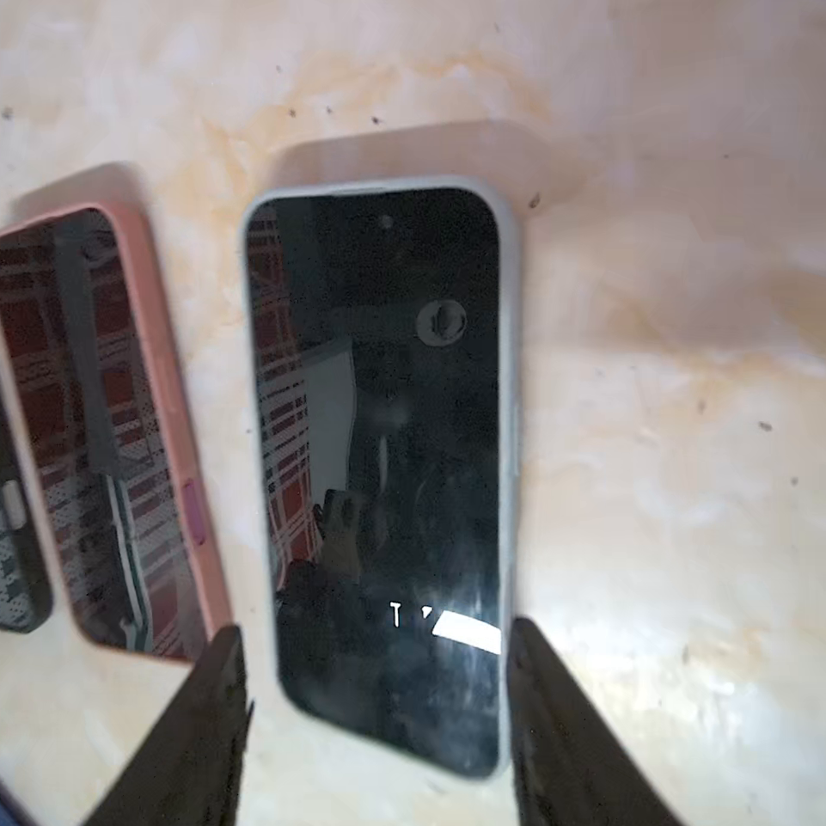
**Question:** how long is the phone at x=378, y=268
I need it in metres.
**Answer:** 0.146 m.

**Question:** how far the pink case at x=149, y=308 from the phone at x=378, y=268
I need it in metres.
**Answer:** 0.082 m.

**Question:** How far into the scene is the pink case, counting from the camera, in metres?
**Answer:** 0.181 m.

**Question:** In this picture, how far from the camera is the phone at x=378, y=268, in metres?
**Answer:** 0.141 m.

